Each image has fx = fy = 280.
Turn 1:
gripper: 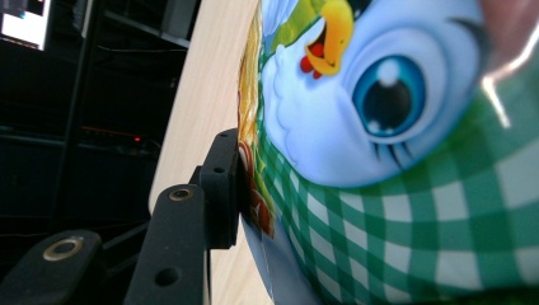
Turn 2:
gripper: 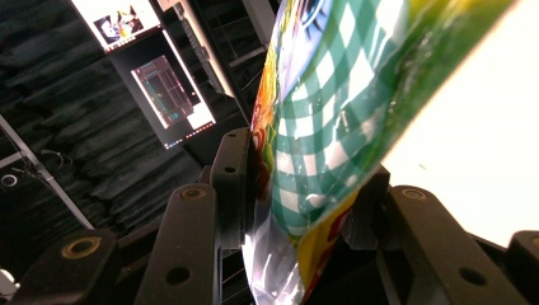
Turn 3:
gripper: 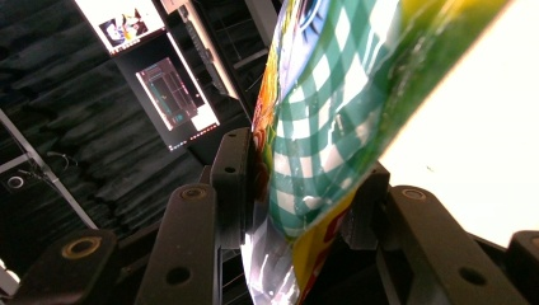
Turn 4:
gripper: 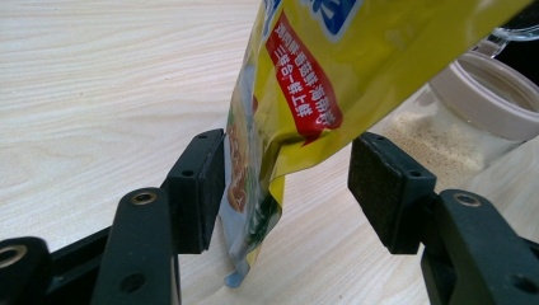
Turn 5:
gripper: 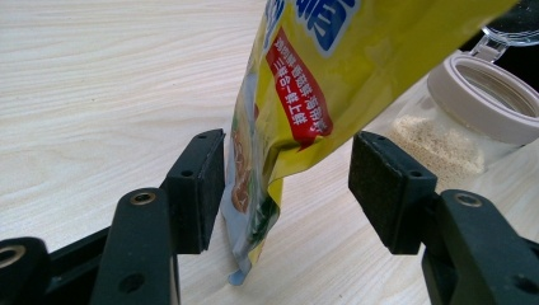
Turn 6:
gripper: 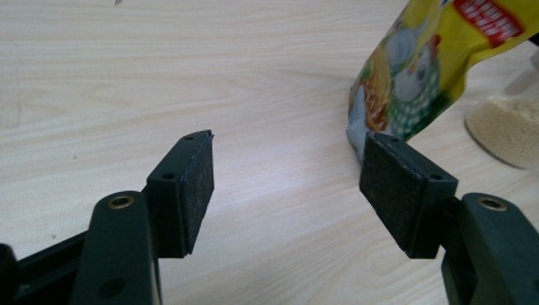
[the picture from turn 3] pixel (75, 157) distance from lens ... 231.1 cm
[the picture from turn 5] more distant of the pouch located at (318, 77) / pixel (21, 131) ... pixel (21, 131)
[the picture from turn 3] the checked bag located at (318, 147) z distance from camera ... 6.1 cm
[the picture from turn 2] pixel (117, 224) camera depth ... 252.4 cm
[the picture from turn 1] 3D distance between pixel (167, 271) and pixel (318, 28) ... 6.1 cm
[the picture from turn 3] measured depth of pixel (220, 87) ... 180.2 cm
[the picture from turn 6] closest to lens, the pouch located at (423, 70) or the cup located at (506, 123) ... the pouch
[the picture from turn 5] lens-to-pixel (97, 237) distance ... 6.8 cm
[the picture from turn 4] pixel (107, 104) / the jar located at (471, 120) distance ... 25.1 cm
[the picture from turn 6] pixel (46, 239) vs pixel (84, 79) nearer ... pixel (46, 239)
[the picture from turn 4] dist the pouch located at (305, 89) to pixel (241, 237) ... 7.4 cm
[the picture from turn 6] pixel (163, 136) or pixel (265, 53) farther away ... pixel (265, 53)
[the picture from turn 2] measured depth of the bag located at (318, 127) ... 6.0 cm
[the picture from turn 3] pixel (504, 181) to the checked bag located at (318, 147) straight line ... 35.8 cm
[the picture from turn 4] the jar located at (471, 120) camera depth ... 17.5 cm
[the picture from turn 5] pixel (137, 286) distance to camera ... 4.9 cm
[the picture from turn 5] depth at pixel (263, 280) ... 16.0 cm
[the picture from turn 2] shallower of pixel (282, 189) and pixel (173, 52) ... pixel (282, 189)
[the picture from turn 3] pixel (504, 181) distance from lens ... 31.0 cm
